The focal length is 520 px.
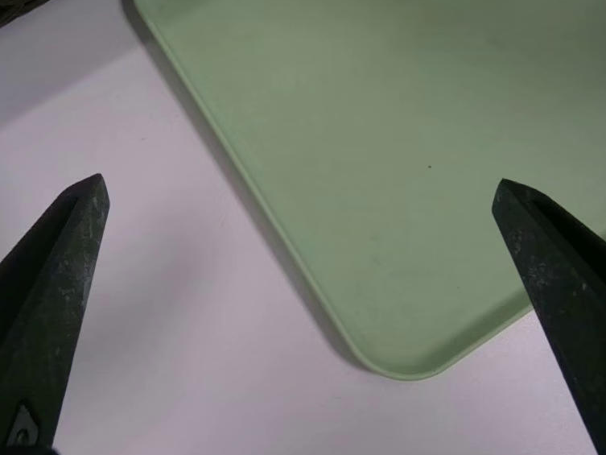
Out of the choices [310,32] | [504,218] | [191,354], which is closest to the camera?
[504,218]

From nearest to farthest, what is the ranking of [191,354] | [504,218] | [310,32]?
[504,218] → [191,354] → [310,32]

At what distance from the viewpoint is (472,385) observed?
273 mm

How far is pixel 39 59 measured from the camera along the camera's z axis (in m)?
0.265

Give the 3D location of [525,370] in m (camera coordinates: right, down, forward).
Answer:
(0.114, 0.073, 0.276)

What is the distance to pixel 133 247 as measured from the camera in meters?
0.261

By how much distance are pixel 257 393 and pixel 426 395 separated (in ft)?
0.282

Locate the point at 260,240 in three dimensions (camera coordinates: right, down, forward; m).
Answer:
(-0.023, 0.007, 0.269)

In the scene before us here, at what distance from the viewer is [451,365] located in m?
0.273

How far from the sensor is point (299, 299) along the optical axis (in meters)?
0.268

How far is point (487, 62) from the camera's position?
28.8cm

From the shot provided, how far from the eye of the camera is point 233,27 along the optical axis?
0.275m

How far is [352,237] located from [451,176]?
0.205ft

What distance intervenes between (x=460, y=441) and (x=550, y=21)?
23.1 centimetres

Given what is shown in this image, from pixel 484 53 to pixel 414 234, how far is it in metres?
0.108

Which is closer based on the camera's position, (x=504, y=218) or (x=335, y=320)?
(x=504, y=218)

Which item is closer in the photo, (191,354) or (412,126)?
(191,354)

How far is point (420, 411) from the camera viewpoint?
26.9 centimetres

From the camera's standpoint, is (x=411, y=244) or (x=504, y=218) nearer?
(x=504, y=218)

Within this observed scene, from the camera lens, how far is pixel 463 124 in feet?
0.930

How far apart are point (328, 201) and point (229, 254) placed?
0.058 metres

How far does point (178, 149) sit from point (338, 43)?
10.4 centimetres

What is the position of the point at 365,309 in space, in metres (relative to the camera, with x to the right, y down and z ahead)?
(0.031, 0.041, 0.268)
